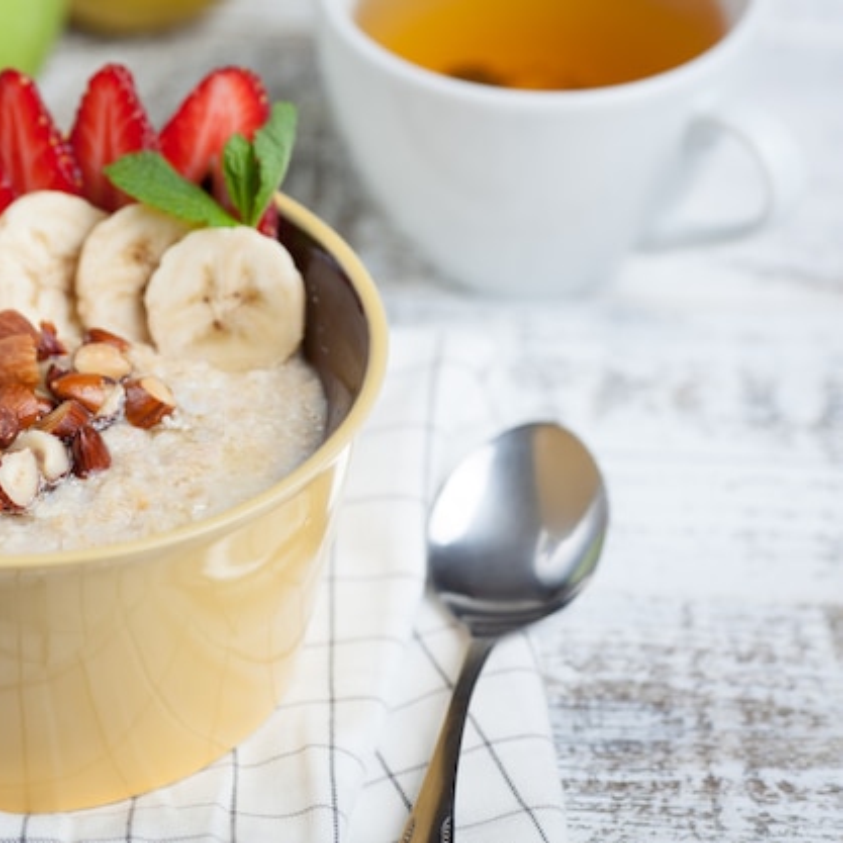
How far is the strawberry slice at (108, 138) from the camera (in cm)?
55.0
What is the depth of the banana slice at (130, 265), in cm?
54.2
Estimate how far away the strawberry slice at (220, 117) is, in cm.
54.6
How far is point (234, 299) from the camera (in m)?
0.536
